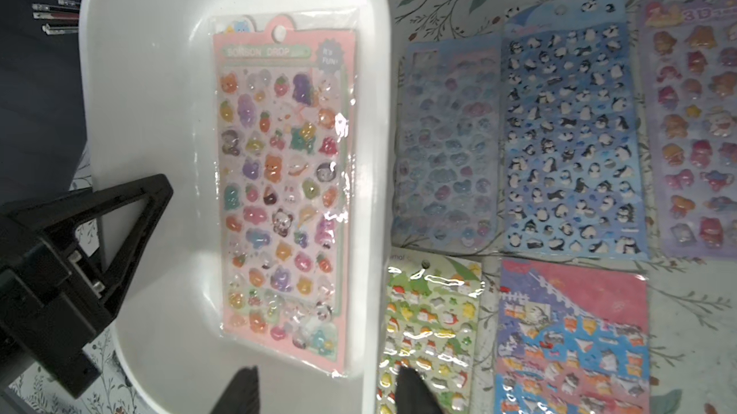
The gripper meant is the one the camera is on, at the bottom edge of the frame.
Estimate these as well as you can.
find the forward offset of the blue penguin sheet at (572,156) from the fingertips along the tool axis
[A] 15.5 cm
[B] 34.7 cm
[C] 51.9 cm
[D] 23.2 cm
D
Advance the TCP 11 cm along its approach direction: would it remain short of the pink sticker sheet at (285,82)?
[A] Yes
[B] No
A
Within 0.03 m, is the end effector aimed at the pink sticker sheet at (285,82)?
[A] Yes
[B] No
B
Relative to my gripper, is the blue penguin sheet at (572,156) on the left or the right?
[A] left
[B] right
B
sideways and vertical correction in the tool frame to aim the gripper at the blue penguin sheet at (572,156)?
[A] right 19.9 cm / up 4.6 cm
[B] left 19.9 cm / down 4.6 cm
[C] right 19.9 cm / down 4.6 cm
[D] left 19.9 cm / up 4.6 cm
C
